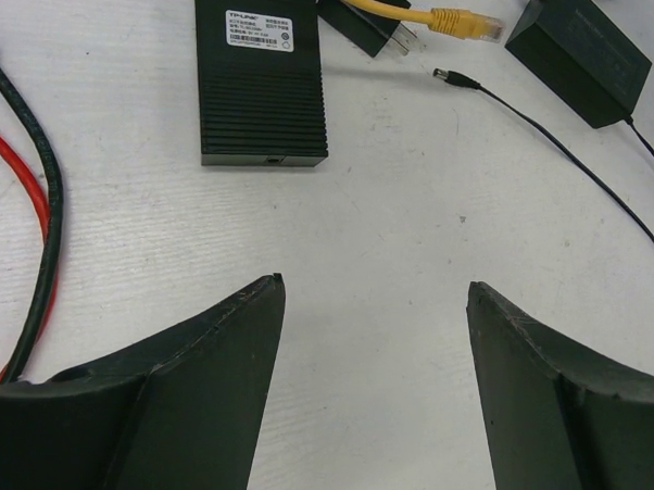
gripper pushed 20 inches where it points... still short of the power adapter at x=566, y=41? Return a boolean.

False

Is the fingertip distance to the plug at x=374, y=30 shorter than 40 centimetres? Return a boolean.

True

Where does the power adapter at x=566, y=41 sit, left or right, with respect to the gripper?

Right for the power adapter at x=566, y=41.

